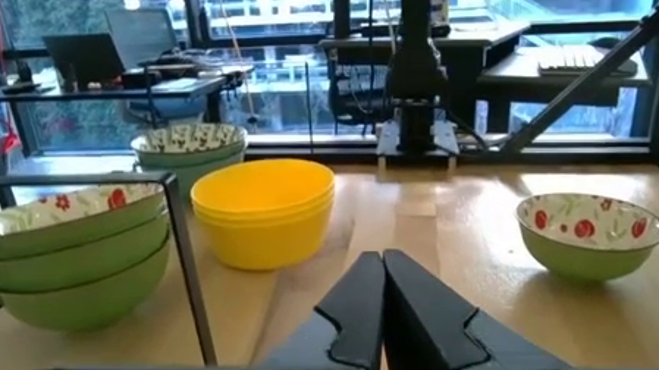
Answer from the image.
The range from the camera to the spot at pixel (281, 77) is 3.19m.
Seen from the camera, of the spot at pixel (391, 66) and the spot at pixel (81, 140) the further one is the spot at pixel (81, 140).
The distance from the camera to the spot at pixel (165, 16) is 3.05m.
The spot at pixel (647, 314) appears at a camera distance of 0.36m.
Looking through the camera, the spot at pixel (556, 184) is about 0.64m away.
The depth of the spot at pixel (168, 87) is 2.01m.
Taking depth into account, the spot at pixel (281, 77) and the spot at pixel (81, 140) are 1.55m apart.
